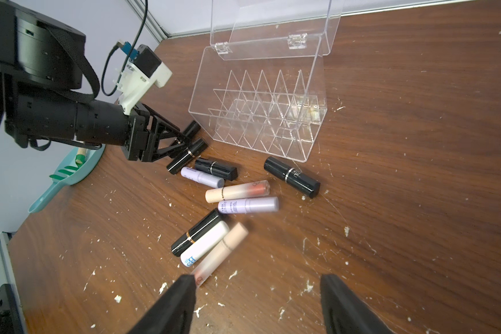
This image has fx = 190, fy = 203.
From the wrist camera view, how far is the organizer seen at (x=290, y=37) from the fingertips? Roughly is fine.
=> 24 centimetres
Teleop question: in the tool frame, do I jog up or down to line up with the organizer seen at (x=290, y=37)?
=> up
